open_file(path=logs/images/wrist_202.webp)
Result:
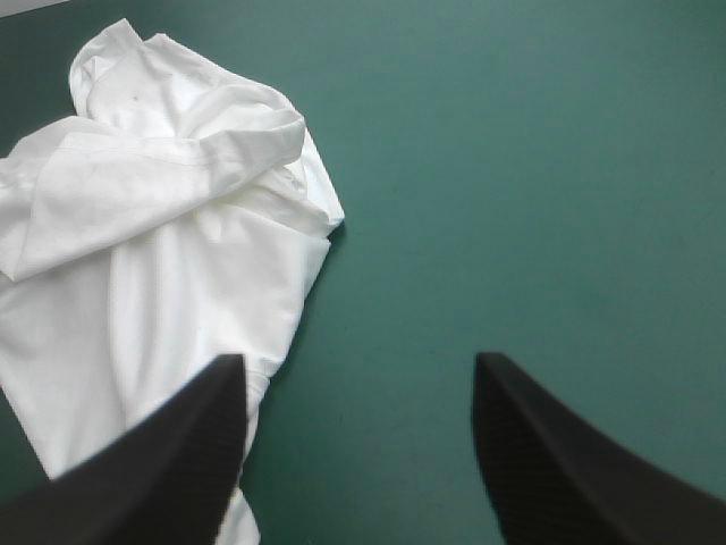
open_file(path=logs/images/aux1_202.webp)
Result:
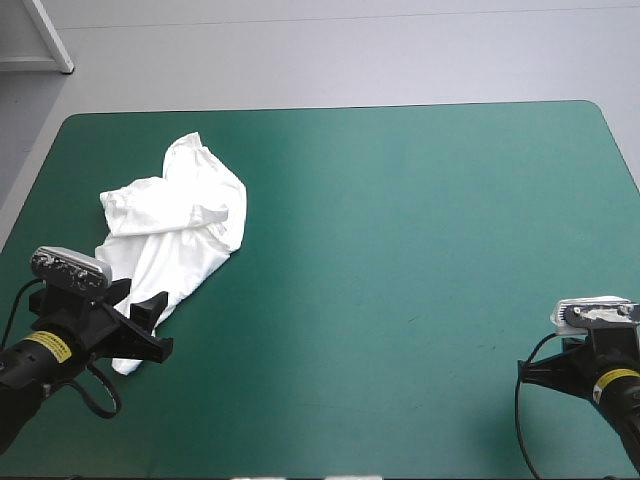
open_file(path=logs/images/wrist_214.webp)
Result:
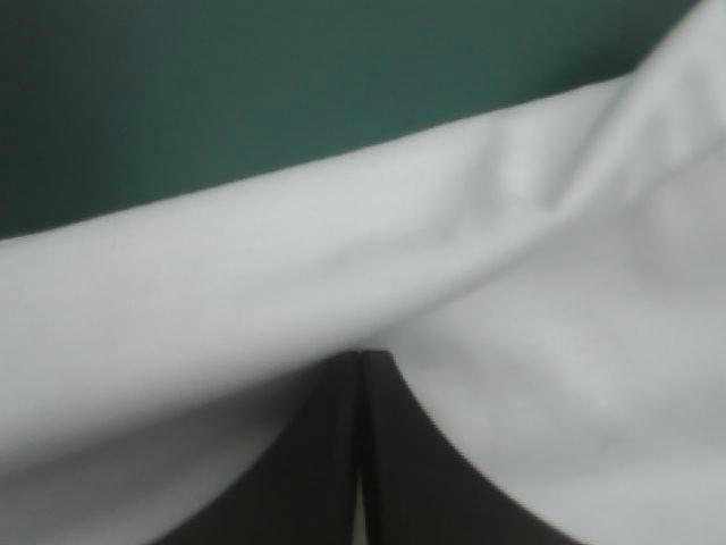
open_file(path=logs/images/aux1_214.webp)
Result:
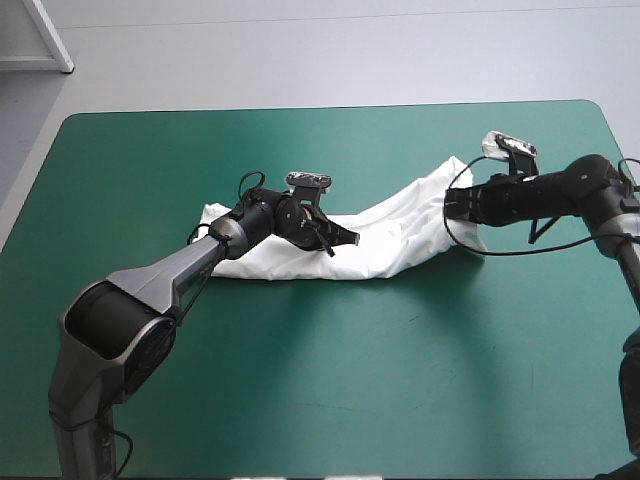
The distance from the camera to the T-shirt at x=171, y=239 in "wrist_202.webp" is 16.1 in.
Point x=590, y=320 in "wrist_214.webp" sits 5.7 in from the camera.
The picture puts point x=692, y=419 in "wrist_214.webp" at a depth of 5.8 in.
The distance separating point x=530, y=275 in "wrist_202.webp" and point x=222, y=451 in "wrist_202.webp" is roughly 12.4 in.
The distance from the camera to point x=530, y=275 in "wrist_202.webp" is 15.1 in.
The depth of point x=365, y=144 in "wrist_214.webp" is 5.2 in.
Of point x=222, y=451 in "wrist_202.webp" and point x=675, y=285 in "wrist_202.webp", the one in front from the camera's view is point x=222, y=451 in "wrist_202.webp".
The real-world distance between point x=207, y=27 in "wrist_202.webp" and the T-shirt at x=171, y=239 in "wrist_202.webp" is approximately 10.0 in.
